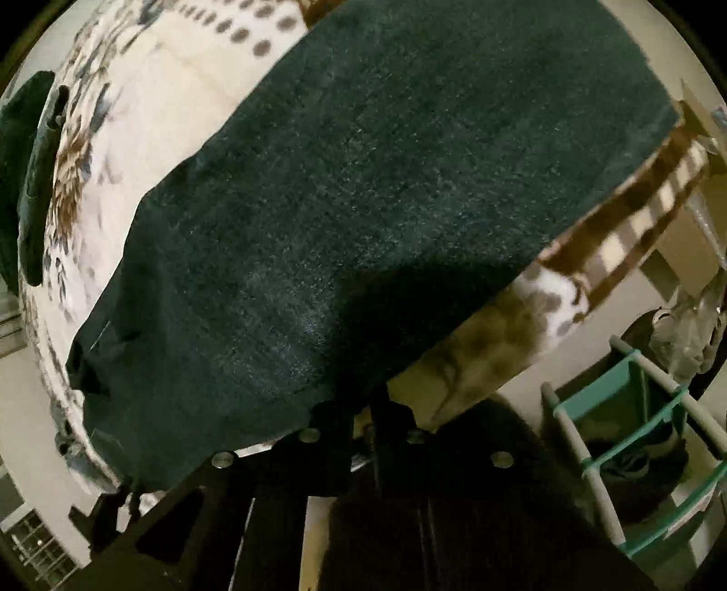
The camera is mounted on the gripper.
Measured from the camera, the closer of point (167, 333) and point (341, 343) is point (341, 343).
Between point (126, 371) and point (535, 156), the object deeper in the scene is point (126, 371).
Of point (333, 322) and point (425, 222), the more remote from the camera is point (333, 322).
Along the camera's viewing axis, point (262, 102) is 10.3cm out.
